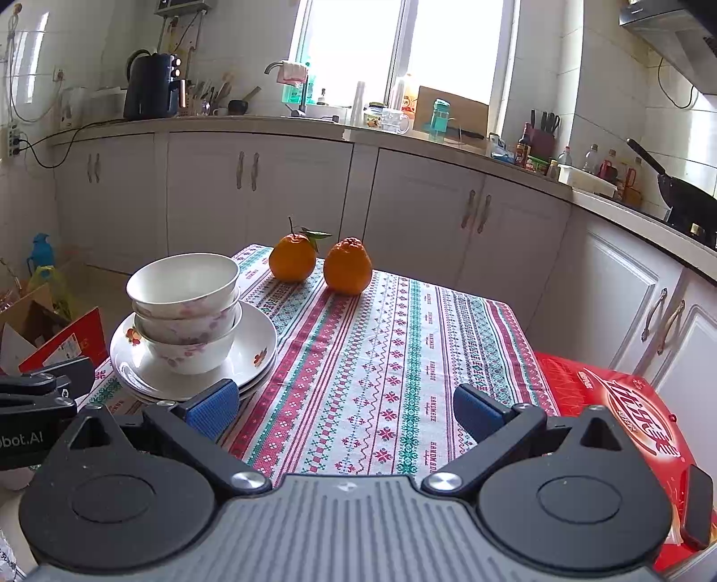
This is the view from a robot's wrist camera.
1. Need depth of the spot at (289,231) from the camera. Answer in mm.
1209 mm
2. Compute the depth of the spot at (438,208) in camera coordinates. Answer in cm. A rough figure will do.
111 cm
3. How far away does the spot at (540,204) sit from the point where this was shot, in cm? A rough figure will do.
103 cm
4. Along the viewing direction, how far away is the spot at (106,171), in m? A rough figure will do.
1.14 m
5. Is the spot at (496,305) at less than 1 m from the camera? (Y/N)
Y
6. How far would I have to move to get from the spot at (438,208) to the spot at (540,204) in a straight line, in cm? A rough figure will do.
39 cm
